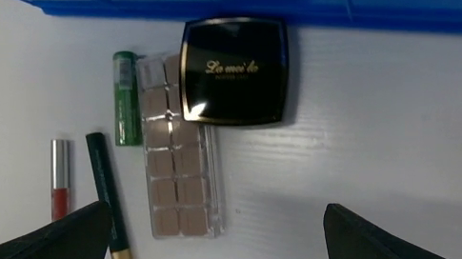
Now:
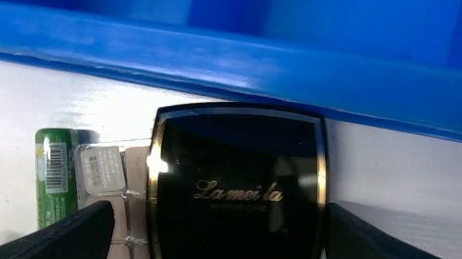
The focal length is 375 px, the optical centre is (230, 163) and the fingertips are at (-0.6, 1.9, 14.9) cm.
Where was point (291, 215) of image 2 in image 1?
[264, 80]
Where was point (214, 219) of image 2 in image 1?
[218, 85]
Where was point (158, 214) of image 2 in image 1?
[185, 82]
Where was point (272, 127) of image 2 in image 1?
[252, 28]
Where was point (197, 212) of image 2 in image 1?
[208, 81]
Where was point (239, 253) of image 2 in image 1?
[233, 105]
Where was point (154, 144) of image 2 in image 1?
[184, 43]
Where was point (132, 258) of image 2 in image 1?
[170, 126]
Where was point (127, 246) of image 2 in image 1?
[167, 118]
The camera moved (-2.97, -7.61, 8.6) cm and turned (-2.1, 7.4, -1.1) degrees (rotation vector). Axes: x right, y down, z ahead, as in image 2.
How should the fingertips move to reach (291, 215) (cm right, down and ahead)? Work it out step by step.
Match in image 1: (264, 80)
Lens distortion: small
Without the rotation = (264, 80) rotated by (2.1, -7.4, 1.1) degrees = (217, 66)
Shift in y = 66 - 215 = -149 px
Pixels from centre = 66 - 163 = -97 px
Depth = (focal length * move down - pixels from centre * move ahead) / shift = (375 * (-7.61) - (-97) * 8.6) / (-149) = (-2853.75 - (-834.2)) / (-149) = -2019.55 / (-149) = 13.6 cm
Right of the camera = (x - centre x) * depth / focal length = (291 - 230) * 13.6 / 375 = 2.2 cm
Down from the camera = (y - centre y) * depth / focal length = (215 - 163) * 13.6 / 375 = 1.9 cm
From the fingertips = (right, down, depth) - fingertips = (2.2, 1.9, 13.6) - (-0.6, 1.9, 14.9) = (2.8, 0.0, -1.3) cm
Would closing now pinch that exact spot? maybe
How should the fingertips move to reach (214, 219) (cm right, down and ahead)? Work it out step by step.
Match in image 1: (218, 85)
Lens distortion: small
Without the rotation = (218, 85) rotated by (2.1, -7.4, 1.1) degrees = (170, 69)
Shift in y = 69 - 219 = -150 px
Pixels from centre = 69 - 163 = -94 px
Depth = (focal length * move down - pixels from centre * move ahead) / shift = (375 * (-7.61) - (-94) * 8.6) / (-150) = (-2853.75 - (-808.4)) / (-150) = -2045.35 / (-150) = 13.6 cm
Right of the camera = (x - centre x) * depth / focal length = (214 - 230) * 13.6 / 375 = -0.6 cm
Down from the camera = (y - centre y) * depth / focal length = (219 - 163) * 13.6 / 375 = 2.0 cm
From the fingertips = (right, down, depth) - fingertips = (-0.6, 2.0, 13.6) - (-0.6, 1.9, 14.9) = (0.0, 0.1, -1.3) cm
Would closing now pinch that exact spot? yes
